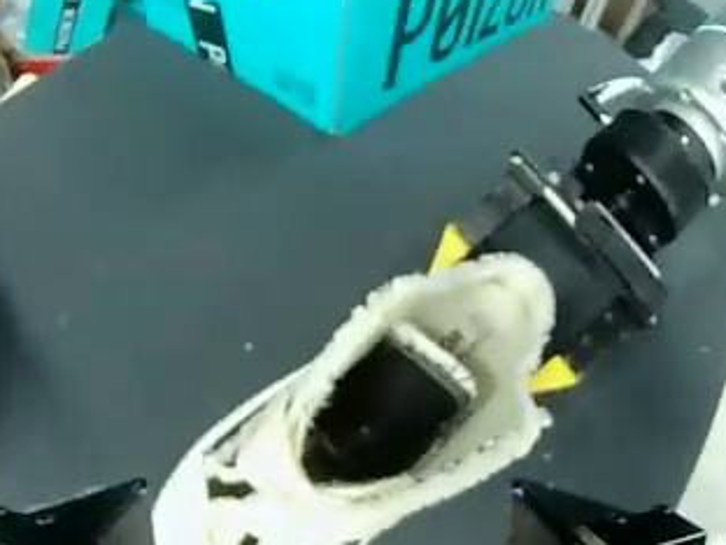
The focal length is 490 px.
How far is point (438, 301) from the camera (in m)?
0.263
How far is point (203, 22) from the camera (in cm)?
37.1
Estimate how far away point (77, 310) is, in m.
0.299
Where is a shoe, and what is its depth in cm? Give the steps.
Pixel: (415, 408)
Edge pixels: (307, 367), (411, 513)
Span in pixels = sqrt((411 - 307)^2 + (513 - 367)^2) = 179 px
True span: about 7.2 cm
Distance from the camera = focal length * true span / span in pixels = 490 * 7.2 / 179 = 19.7 cm
